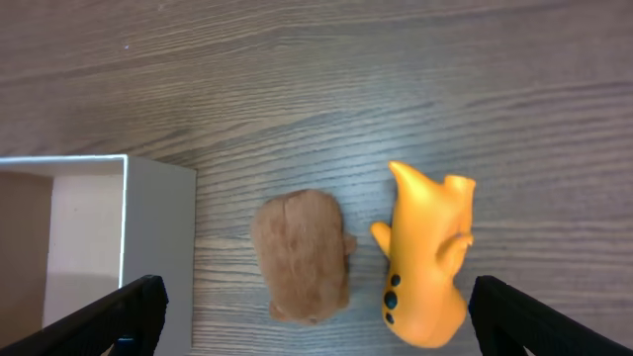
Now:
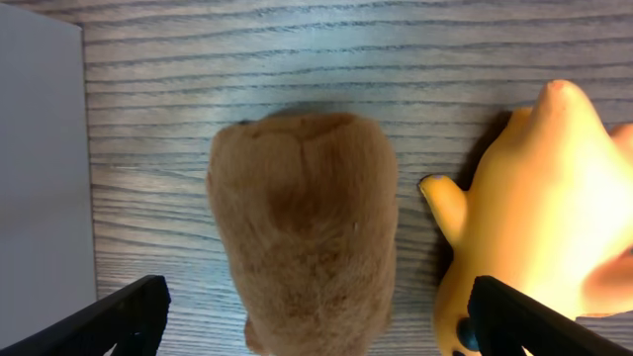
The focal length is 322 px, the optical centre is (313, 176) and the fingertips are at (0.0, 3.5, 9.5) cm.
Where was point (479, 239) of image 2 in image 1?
[393, 248]
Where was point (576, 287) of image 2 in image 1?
[433, 260]
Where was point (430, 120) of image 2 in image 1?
[368, 191]
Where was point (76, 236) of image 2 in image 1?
[183, 277]
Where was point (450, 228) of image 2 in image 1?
[385, 249]
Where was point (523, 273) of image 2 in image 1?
[410, 259]
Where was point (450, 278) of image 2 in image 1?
[388, 278]
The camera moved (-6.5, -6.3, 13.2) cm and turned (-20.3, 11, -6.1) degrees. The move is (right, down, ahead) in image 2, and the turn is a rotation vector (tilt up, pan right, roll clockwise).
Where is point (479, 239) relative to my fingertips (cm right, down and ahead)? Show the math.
In image 1: (393, 248)
Lens distortion: small
Without the rotation = (393, 248) rotated by (20.3, -11, 6.1) degrees = (327, 136)
Parallax in x = 327 - 479 = -152 px
Pixels from centre = 327 - 313 = 14 px
Depth = (focal length · move right - pixels from centre · move ahead) / parallax = (322 · (-6.5) - 14 · 13.2) / (-152) = (-2093 - 184.8) / (-152) = -2277.8 / (-152) = 15.0 cm
Right of the camera = (x - centre x) · depth / focal length = (479 - 313) · 15.0 / 322 = 7.7 cm
Down from the camera = (y - centre y) · depth / focal length = (239 - 176) · 15.0 / 322 = 2.9 cm
From the fingertips = (right, down, depth) - fingertips = (7.7, 2.9, 15.0) - (0.0, 3.5, 9.5) = (7.7, -0.6, 5.5) cm
Between the fingers? no
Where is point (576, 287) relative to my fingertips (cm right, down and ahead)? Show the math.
In image 1: (433, 260)
Lens distortion: small
Without the rotation = (433, 260) rotated by (20.3, -11, 6.1) degrees = (361, 151)
Parallax in x = 361 - 576 = -215 px
Pixels from centre = 361 - 313 = 48 px
Depth = (focal length · move right - pixels from centre · move ahead) / parallax = (322 · (-6.5) - 48 · 13.2) / (-215) = (-2093 - 633.6) / (-215) = -2726.6 / (-215) = 12.7 cm
Right of the camera = (x - centre x) · depth / focal length = (576 - 313) · 12.7 / 322 = 10.4 cm
Down from the camera = (y - centre y) · depth / focal length = (287 - 176) · 12.7 / 322 = 4.4 cm
From the fingertips = (right, down, depth) - fingertips = (10.4, 4.4, 12.7) - (0.0, 3.5, 9.5) = (10.4, 0.9, 3.2) cm
Between the fingers? no
